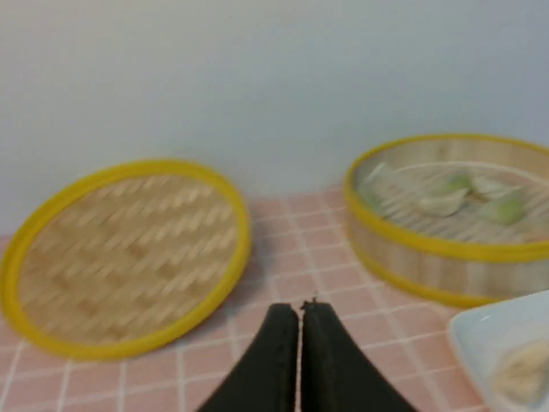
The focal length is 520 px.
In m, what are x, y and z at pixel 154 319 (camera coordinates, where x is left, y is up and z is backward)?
(0.107, -0.101, -0.462)

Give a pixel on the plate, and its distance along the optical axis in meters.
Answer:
(528,314), 0.428 meters

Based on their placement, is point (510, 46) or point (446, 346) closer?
point (446, 346)

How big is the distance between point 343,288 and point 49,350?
26.5cm

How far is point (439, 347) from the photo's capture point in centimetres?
42.1

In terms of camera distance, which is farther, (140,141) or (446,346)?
(140,141)

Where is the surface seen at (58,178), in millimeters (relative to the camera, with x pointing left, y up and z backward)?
(250, 32, -609)

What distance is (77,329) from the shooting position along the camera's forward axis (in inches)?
18.32

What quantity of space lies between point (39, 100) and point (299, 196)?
0.31 meters

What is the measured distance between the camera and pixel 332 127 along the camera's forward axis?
638mm

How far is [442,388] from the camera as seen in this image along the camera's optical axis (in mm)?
385

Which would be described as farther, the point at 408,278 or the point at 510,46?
the point at 510,46

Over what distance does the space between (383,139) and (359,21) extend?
15.4 centimetres

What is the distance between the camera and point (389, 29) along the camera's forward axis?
1.919ft

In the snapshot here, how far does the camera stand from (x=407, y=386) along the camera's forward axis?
38.9 cm

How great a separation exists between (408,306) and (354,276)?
63mm

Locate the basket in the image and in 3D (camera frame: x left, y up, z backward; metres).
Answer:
(471, 268), at (-0.167, -0.053, -0.433)

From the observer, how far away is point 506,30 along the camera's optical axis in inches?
24.11

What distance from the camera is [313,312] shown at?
10.8 centimetres
